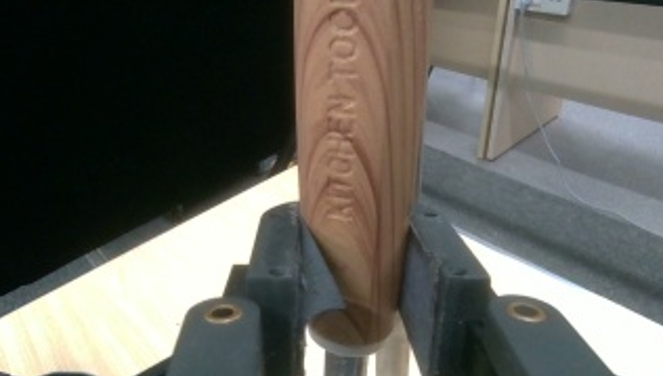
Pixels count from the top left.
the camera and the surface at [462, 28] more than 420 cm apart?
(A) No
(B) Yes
(A) No
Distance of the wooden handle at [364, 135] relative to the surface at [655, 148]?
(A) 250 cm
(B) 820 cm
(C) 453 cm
(A) 250 cm
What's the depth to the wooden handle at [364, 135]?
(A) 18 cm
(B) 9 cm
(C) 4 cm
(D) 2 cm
(B) 9 cm
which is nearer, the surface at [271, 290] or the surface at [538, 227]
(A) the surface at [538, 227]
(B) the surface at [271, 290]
(B) the surface at [271, 290]
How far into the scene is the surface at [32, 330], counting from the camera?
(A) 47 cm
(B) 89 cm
(A) 47 cm
